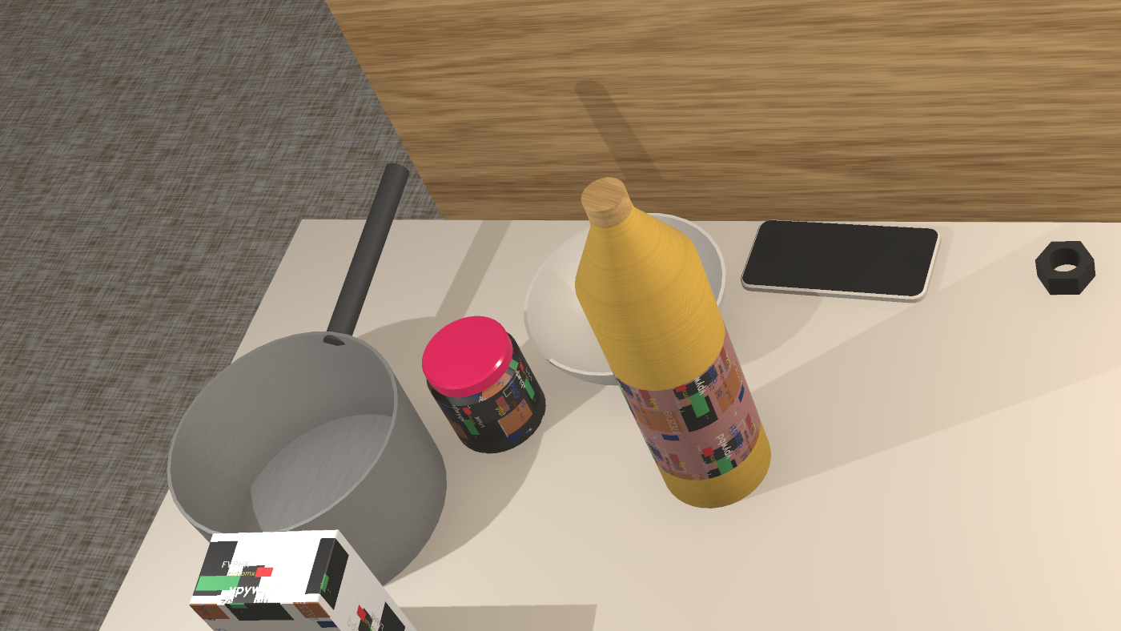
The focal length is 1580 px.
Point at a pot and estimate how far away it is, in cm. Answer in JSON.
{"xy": [315, 433], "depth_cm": 139.5}
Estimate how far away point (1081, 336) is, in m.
1.213
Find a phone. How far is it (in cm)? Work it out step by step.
Position in the image: (842, 260)
Edge pixels: (749, 253), (933, 266)
Size in the image = sqrt((933 - 749)^2 + (266 - 253)^2) = 184 px
Physical size ≈ 15.8 cm
Depth = focal length * physical size / size in the image = 1580 * 15.8 / 184 = 135.7 cm
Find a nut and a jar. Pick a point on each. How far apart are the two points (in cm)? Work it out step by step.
Nut: pixel (1065, 257), depth ≈ 125.5 cm
Jar: pixel (483, 384), depth ≈ 125.5 cm
Gap in the image plane ≈ 47.4 cm
Depth gap = 125.5 - 125.5 = 0.0 cm
Distance = sqrt(gap in the image plane^2 + depth gap^2) = sqrt(47.4^2 + 0.0^2) = 47.4 cm
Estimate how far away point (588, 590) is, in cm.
120.7
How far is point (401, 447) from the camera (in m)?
1.232
